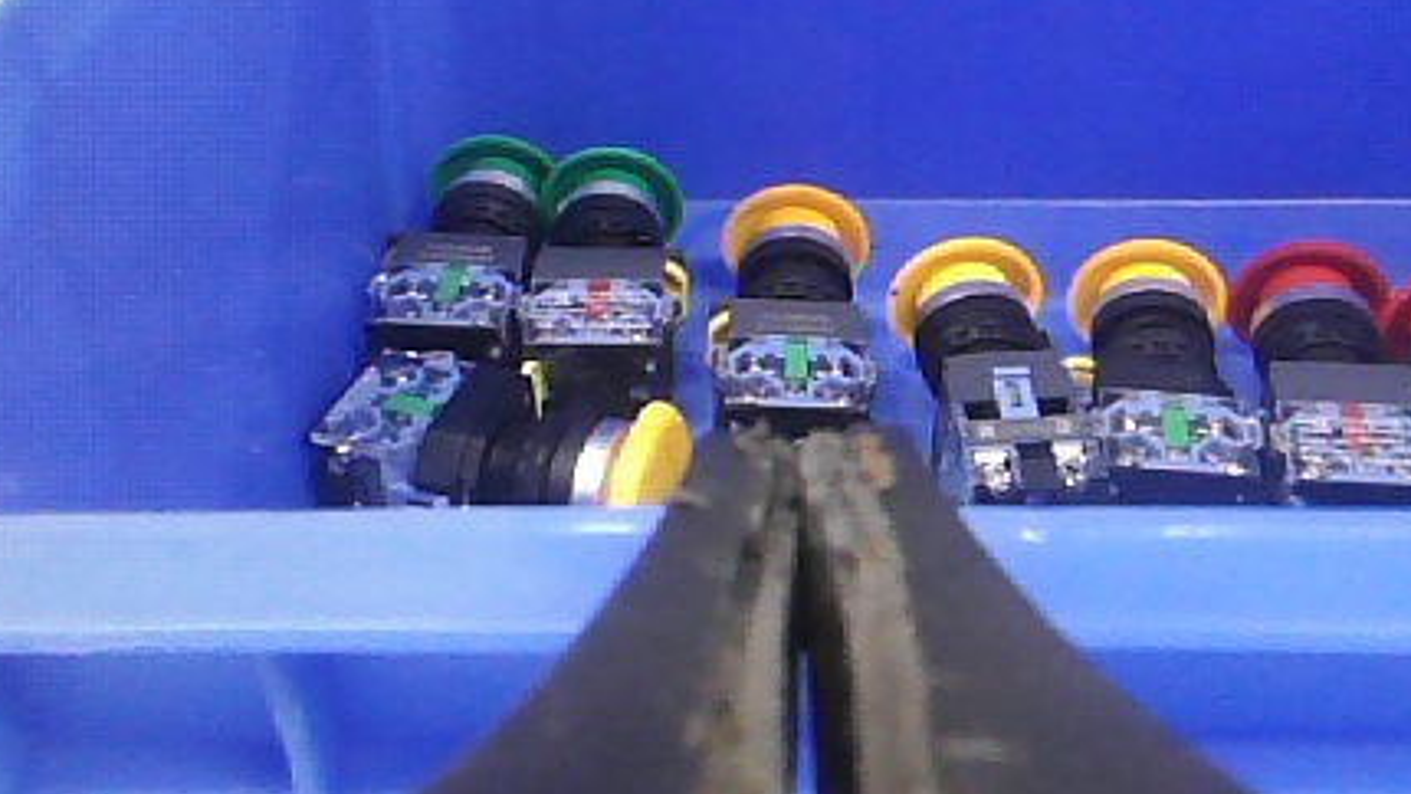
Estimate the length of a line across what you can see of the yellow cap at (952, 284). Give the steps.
Actual size: about 3.6 cm
Opposite edges: (890, 298), (1038, 266)
Size in the image = sqrt((1038 - 890)^2 + (298 - 266)^2) = 151 px
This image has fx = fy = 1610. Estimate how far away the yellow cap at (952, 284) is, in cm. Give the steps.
Depth = focal length * actual size / size in the image = 1610 * 3.6 / 151 = 38.4 cm
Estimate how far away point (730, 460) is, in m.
0.11
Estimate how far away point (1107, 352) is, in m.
0.37
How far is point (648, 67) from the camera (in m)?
0.44
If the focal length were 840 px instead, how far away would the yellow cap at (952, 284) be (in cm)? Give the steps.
Depth = focal length * actual size / size in the image = 840 * 3.6 / 151 = 20.0 cm
